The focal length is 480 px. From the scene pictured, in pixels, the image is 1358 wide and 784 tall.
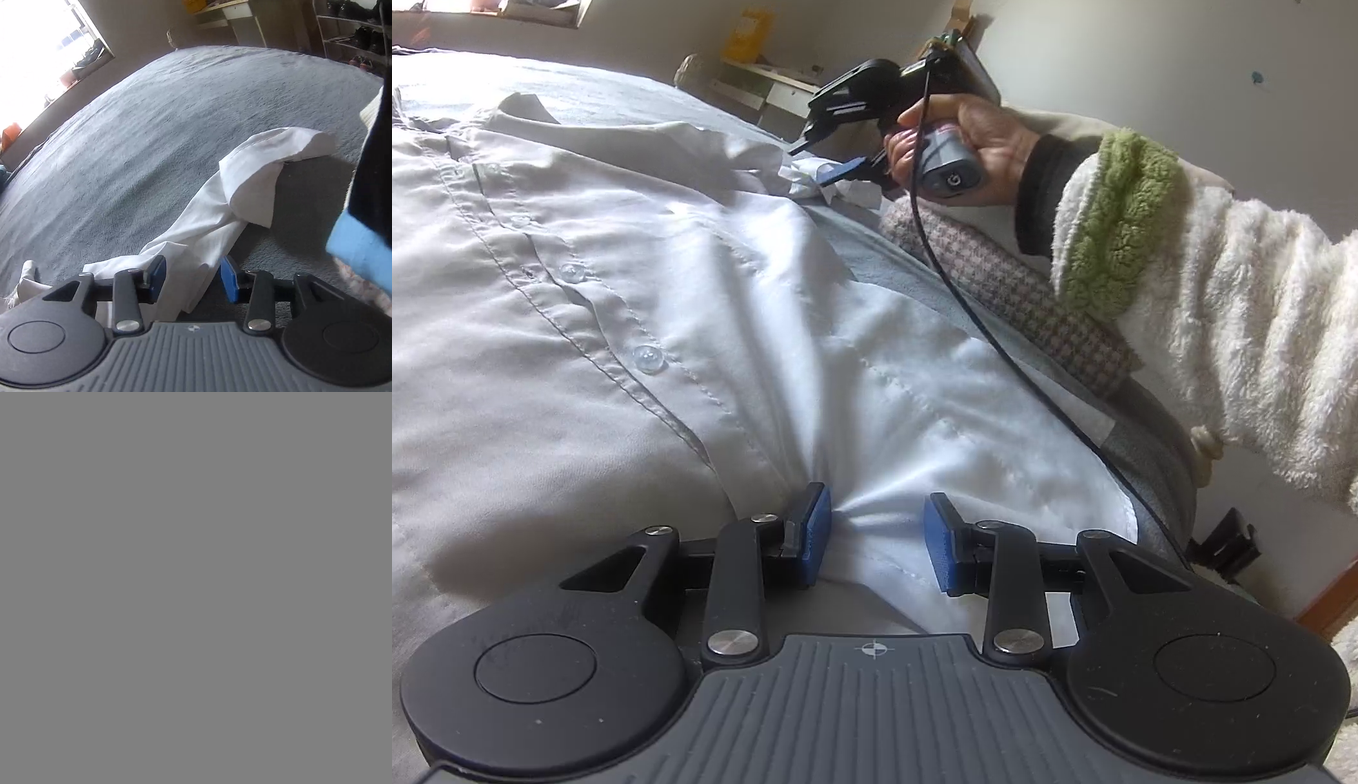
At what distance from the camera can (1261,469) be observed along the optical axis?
122.8 centimetres

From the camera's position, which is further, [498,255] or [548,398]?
[498,255]

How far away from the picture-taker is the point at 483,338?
116 mm

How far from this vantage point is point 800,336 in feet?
0.65

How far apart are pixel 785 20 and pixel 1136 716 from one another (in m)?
2.57

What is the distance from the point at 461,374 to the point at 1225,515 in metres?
1.75

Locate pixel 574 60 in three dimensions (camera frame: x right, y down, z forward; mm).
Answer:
(-1229, -1349, 1340)

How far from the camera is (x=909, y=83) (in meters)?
0.32

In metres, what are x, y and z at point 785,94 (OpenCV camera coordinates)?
(-0.344, -1.142, 1.591)

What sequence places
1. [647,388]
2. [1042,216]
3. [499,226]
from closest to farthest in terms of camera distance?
1. [647,388]
2. [499,226]
3. [1042,216]

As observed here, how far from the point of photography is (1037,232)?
29.1 cm

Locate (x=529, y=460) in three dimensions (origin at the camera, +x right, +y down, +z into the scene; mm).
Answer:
(-85, 17, 97)

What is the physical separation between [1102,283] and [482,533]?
29.8 cm

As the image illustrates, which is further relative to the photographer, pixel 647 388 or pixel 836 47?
pixel 836 47

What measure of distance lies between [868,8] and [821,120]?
2.17 metres

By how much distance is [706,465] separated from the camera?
0.13m

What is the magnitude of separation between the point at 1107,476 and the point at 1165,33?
6.118ft

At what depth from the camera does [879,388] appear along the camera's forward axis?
0.659ft

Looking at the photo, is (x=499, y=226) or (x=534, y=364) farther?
(x=499, y=226)

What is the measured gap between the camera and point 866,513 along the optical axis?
0.15 meters

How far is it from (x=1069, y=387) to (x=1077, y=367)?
51mm

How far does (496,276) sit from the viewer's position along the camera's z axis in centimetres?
14.2

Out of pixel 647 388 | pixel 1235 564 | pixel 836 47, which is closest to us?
pixel 647 388
